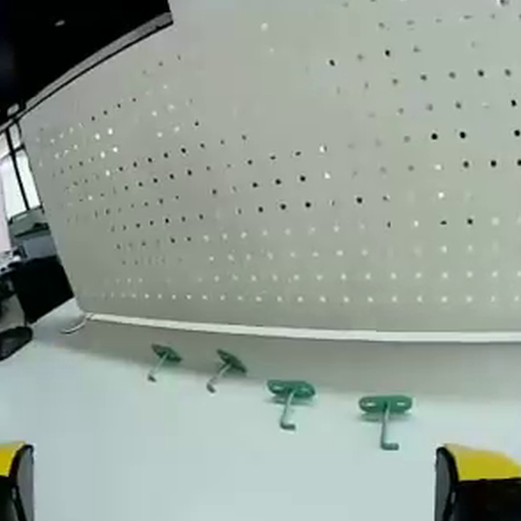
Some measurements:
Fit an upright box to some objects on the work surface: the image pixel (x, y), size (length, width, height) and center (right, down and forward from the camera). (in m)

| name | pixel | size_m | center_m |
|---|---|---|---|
| green hook | [385, 405] | [0.043, 0.042, 0.017] | [0.099, 0.125, 0.261] |

